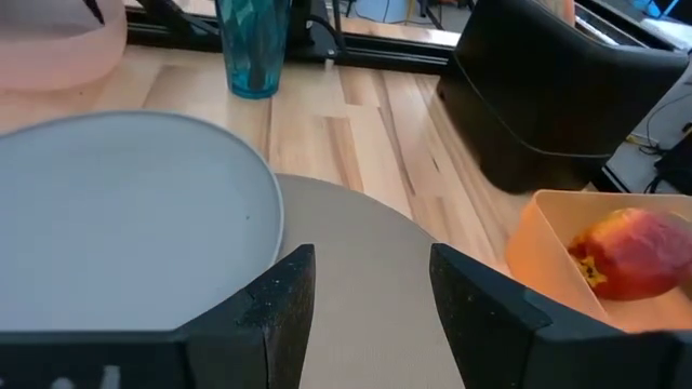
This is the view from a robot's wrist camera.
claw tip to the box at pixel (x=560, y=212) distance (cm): 27.6
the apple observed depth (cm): 25.7
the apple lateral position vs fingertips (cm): right: 20.3
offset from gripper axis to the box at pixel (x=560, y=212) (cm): right: 18.5 and down: 6.7
